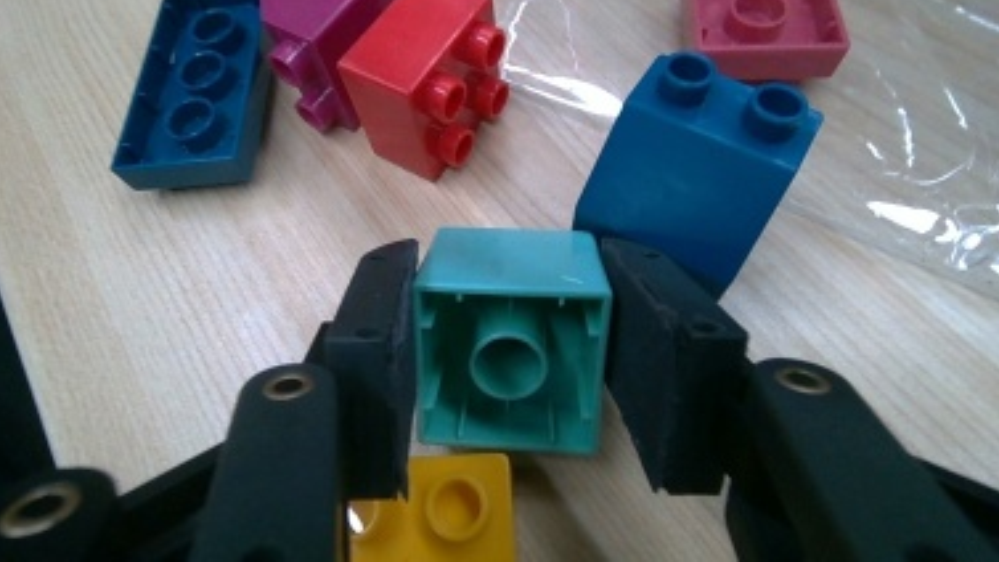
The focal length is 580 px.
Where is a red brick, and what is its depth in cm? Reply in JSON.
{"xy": [425, 72], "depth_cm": 11.4}
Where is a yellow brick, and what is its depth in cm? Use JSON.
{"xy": [435, 510], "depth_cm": 8.7}
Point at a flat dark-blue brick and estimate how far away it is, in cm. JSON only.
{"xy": [192, 83], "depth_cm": 15.3}
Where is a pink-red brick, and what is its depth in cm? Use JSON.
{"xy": [764, 17], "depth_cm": 13.6}
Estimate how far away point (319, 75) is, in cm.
13.3
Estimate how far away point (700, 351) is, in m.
0.07
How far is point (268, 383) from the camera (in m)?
0.07
